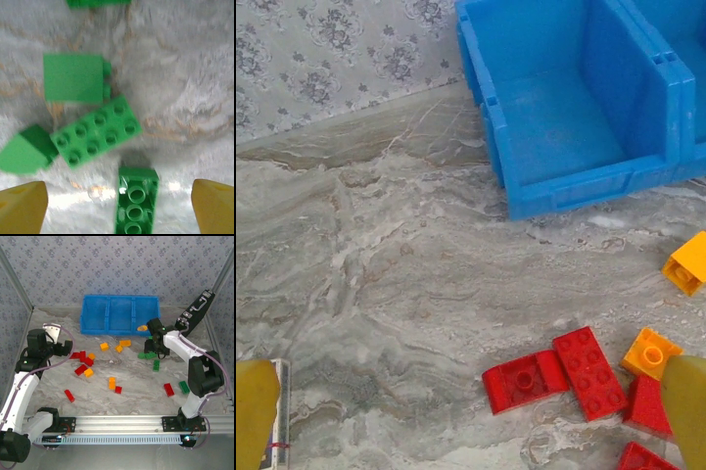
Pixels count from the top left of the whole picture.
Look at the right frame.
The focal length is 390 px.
Check whether the width of the red bricks @ (590, 372) is under 3 inches. Answer yes or no.
yes
